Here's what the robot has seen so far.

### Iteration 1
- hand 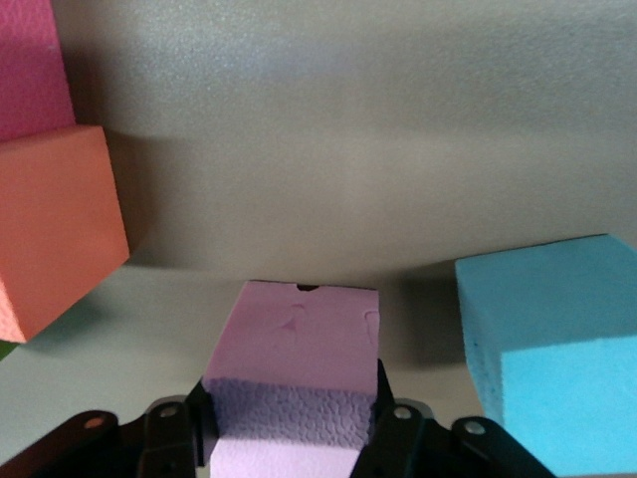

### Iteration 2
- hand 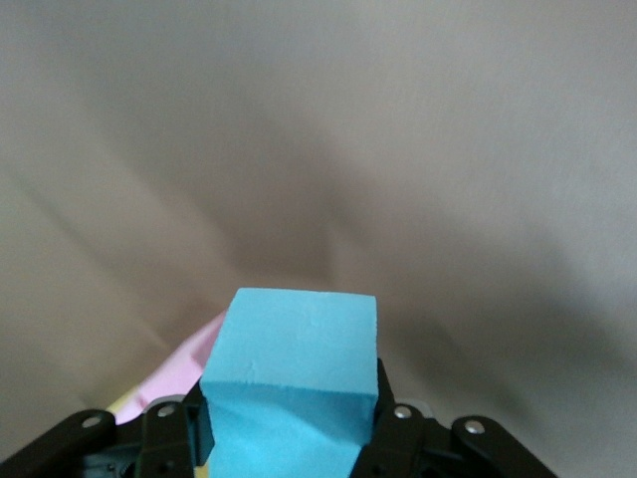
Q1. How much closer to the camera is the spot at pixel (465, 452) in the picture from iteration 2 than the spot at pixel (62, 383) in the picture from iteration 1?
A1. 12.2 centimetres

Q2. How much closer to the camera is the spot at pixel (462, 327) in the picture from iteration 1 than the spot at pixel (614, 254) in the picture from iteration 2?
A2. 4.9 centimetres


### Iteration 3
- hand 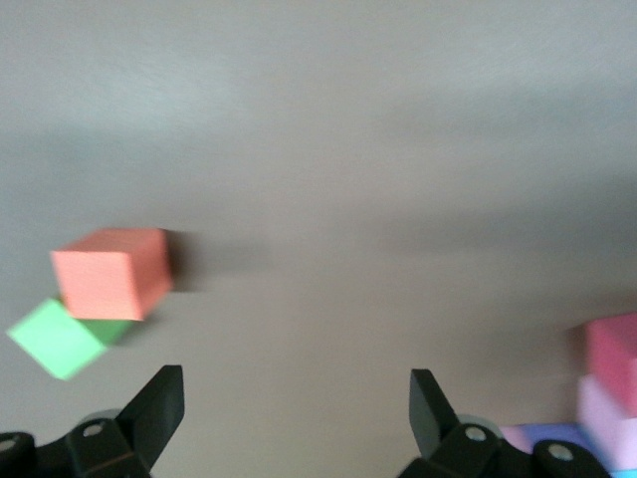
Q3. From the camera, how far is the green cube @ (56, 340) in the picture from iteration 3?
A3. About 32.9 centimetres

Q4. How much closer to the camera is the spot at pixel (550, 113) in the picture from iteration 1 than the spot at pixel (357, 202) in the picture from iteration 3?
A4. 20.0 centimetres

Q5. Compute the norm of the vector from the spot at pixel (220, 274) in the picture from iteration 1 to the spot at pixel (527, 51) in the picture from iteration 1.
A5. About 14.9 centimetres

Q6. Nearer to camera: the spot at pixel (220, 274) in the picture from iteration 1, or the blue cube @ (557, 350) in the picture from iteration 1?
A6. The blue cube @ (557, 350) in the picture from iteration 1

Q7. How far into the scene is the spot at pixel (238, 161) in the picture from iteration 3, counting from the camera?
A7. About 32.8 centimetres

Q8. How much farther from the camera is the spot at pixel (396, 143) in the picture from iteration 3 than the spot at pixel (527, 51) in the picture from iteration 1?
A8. 18.9 centimetres

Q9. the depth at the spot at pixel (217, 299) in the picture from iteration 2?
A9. About 30.2 centimetres

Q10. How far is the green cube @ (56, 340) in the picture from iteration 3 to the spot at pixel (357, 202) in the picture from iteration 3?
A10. About 28.6 centimetres

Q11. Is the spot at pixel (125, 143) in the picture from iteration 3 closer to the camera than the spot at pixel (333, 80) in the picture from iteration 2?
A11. No

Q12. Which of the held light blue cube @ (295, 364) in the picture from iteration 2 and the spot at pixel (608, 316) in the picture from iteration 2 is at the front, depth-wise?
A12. The held light blue cube @ (295, 364) in the picture from iteration 2

